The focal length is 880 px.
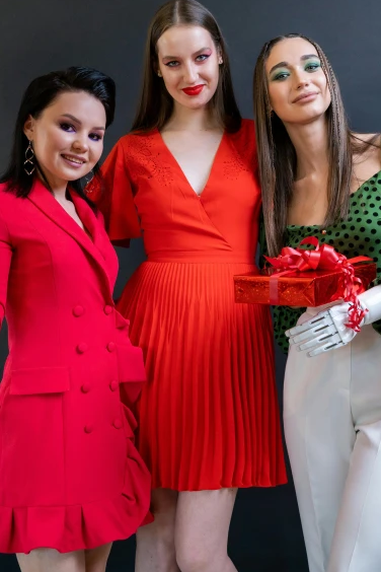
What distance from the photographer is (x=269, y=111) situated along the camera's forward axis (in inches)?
98.5

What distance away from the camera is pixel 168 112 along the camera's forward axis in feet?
8.89

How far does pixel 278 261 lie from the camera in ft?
7.15

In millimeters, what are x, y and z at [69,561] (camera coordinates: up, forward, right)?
(-662, 2139, -292)

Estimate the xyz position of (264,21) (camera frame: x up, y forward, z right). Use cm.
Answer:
(98, 323, 28)

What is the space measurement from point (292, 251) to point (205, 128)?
68cm

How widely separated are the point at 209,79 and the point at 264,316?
71 cm

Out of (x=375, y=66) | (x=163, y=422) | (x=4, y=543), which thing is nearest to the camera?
(x=4, y=543)

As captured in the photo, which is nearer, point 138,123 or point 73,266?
point 73,266

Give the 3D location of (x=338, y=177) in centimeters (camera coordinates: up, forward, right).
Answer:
(29, 238, 40)

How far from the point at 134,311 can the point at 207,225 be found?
13.0 inches

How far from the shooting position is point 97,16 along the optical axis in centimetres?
322

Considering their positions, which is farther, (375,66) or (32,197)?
(375,66)

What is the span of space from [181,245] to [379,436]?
2.50ft

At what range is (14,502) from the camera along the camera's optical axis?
2106 millimetres

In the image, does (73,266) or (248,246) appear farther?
(248,246)

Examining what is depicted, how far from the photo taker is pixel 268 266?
243 centimetres

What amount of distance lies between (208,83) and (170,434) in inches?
39.9

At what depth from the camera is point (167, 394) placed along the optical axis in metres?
2.47

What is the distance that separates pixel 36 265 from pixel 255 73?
0.89m

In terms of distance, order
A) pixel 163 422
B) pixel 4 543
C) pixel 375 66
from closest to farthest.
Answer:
pixel 4 543, pixel 163 422, pixel 375 66

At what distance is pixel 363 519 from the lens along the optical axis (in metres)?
2.21

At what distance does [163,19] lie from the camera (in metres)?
2.55
